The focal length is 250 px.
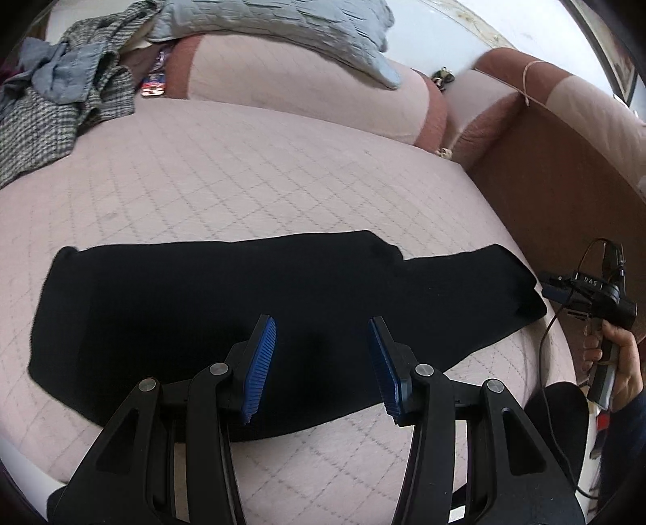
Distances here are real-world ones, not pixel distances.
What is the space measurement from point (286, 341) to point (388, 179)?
323 mm

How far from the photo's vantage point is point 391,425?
14.7cm

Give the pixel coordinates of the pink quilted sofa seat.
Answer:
(242, 177)

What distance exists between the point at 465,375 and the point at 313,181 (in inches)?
11.23

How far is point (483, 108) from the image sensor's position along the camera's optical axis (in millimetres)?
510

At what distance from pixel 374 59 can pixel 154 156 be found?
0.503 meters

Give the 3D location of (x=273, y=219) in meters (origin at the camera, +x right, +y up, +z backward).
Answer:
(-0.046, 0.045, -0.246)

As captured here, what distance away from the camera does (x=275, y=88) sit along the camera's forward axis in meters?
0.473

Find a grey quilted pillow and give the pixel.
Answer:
[282,28]

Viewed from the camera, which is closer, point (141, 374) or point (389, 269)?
point (141, 374)

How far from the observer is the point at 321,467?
12.0 cm

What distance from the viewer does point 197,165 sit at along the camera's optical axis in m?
0.269

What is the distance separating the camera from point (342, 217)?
281 mm

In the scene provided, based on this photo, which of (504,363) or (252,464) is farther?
(504,363)

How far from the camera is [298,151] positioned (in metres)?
0.357

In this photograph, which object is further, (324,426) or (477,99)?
(477,99)

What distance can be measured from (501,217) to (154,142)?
0.799m

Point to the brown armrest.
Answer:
(556, 194)

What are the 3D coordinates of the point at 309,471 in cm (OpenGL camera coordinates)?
(-0.6, -13.0, -11.6)

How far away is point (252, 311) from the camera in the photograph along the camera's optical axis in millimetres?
161
